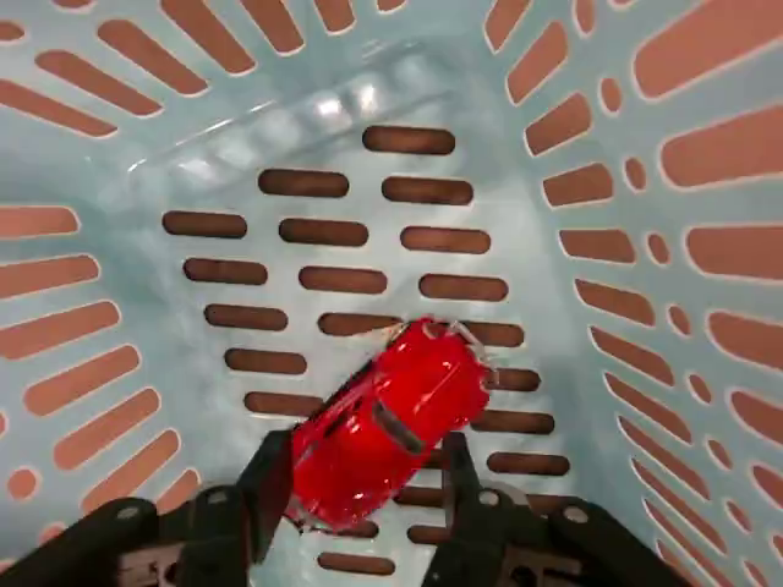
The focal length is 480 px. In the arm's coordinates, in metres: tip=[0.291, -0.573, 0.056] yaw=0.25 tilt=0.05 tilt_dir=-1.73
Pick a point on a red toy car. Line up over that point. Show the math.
Red toy car: pixel (392, 417)
Where the gripper would land: (372, 432)
Offset right in the image ≈ 0.006 m
Offset up in the image ≈ 0.005 m
Image right, in the arm's axes = (cos(yaw), sin(yaw)) = (cos(0.25), sin(0.25)) = (0.969, 0.247)
Image up, in the arm's axes = (-sin(yaw), cos(yaw)) = (-0.247, 0.969)
Move = offset right × image right + offset up × image up = 0.006 × (0.969, 0.247) + 0.005 × (-0.247, 0.969) = (0.005, 0.006) m
Target = tip + move = (0.291, -0.573) + (0.005, 0.006) = (0.296, -0.567) m
Distance to move = √(0.005² + 0.006²) = 0.008 m
Lined up already (within 0.02 m)? 0.008 < 0.02, so yes
